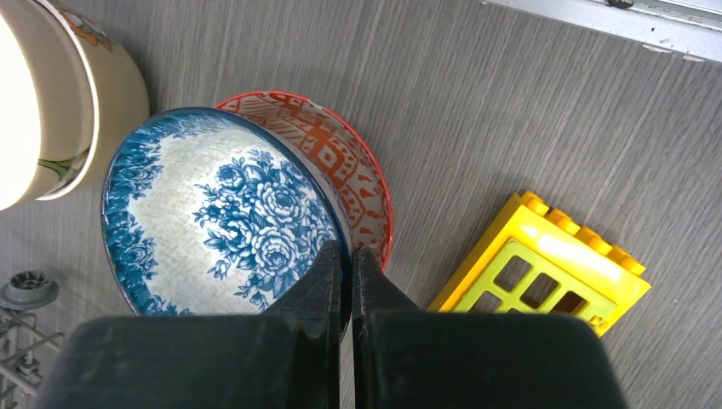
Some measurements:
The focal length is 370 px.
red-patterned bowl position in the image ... (345,163)
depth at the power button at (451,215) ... Not in the image
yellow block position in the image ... (545,265)
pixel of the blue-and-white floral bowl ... (213,214)
